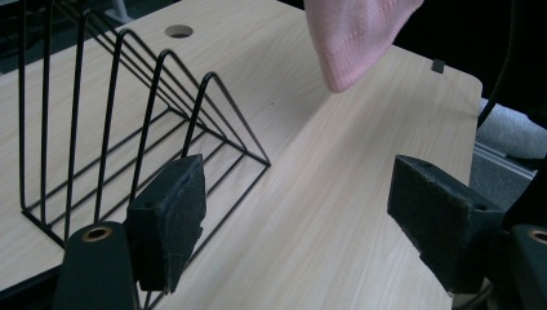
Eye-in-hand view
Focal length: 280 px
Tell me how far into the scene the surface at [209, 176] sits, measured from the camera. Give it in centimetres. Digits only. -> 31.8
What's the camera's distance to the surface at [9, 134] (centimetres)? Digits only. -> 32.4
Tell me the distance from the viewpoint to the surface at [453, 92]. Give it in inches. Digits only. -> 19.1
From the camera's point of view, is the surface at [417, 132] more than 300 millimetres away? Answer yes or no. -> Yes
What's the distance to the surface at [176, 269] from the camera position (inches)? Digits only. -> 2.9
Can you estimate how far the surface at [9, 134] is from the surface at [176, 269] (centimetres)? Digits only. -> 38.1
